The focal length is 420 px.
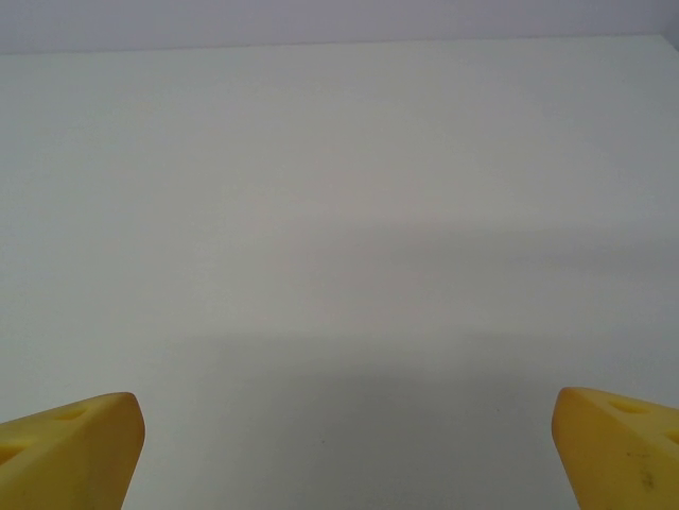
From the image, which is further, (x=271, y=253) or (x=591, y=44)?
(x=591, y=44)

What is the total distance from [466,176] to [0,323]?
0.264 metres

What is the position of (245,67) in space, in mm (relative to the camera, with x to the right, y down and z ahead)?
(-88, -170, 375)

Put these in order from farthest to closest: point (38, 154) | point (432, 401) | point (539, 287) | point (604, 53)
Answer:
point (604, 53) > point (38, 154) > point (539, 287) > point (432, 401)

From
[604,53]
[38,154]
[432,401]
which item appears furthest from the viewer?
[604,53]

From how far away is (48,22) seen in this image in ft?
1.370

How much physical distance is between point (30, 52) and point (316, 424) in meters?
0.499

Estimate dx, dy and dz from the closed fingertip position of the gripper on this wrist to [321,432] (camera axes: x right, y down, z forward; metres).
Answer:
(-0.009, 0.033, 0.066)

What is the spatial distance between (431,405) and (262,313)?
8.6cm

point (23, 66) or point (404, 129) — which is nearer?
point (404, 129)

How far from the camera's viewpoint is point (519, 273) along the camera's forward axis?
0.677 feet

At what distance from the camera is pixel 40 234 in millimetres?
241

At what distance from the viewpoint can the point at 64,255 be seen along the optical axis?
22.8cm

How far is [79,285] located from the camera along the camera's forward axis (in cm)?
21.4

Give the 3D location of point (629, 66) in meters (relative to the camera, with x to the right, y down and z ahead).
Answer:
(0.241, -0.157, 0.343)

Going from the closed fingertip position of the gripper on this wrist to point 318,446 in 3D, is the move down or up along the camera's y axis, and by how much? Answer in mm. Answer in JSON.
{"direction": "down", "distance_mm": 37}

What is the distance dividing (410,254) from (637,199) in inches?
5.58

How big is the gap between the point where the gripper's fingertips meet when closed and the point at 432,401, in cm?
8.4

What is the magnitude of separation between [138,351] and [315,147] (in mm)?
171

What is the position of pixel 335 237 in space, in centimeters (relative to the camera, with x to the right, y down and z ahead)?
(-0.3, -0.9, 22.8)

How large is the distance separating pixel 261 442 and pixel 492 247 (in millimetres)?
147

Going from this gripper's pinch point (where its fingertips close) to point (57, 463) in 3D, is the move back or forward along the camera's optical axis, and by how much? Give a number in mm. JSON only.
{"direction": "back", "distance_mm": 25}

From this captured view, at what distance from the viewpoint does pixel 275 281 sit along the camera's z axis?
210 mm

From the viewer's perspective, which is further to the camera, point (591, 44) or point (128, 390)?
point (591, 44)

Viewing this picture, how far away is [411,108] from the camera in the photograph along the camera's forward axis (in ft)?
1.035

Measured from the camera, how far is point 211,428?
0.162 metres

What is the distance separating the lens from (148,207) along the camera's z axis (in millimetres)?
252
